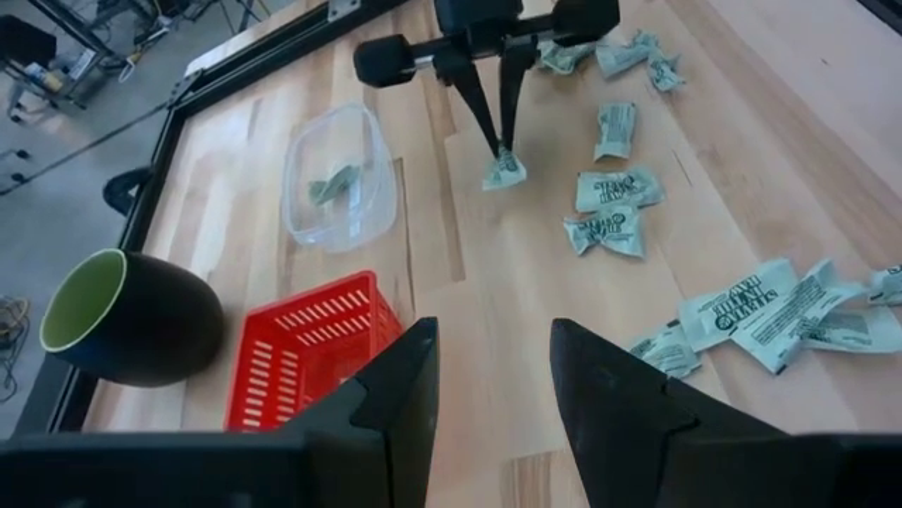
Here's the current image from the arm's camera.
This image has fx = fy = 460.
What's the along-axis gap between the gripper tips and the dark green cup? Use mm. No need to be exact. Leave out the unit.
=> 196
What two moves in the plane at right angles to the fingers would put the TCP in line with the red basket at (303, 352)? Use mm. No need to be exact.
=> left by 129, then down by 134
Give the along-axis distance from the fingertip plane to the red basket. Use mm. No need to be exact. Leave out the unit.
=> 212
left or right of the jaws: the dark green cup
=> left
